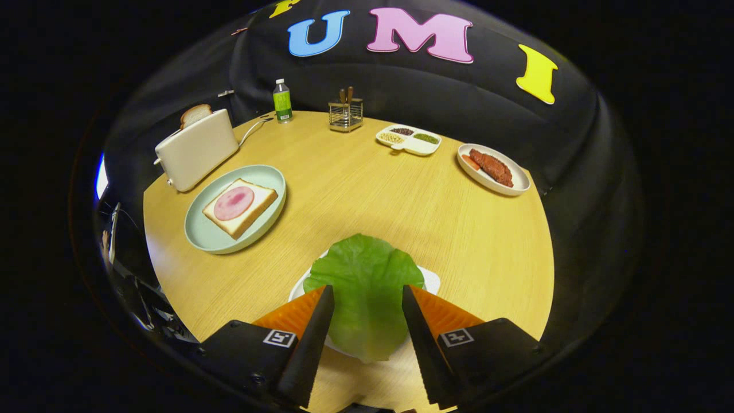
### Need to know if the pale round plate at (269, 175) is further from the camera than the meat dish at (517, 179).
no

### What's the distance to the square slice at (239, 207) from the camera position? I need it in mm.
234 millimetres

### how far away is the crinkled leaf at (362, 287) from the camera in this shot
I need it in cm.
15.9 centimetres

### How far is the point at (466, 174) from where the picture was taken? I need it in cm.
36.2 centimetres

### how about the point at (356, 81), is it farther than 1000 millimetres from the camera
no

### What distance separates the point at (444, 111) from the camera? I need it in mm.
499 millimetres

